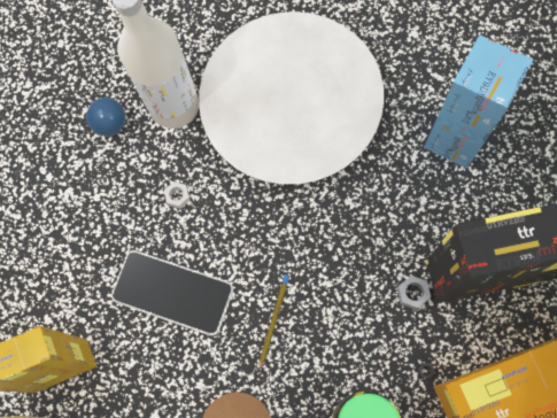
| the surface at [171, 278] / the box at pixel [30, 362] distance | 10 inches |
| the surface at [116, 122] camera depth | 41 inches |
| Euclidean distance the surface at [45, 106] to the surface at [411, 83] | 22 inches |
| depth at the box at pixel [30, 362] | 32 inches |
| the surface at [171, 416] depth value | 39 inches |
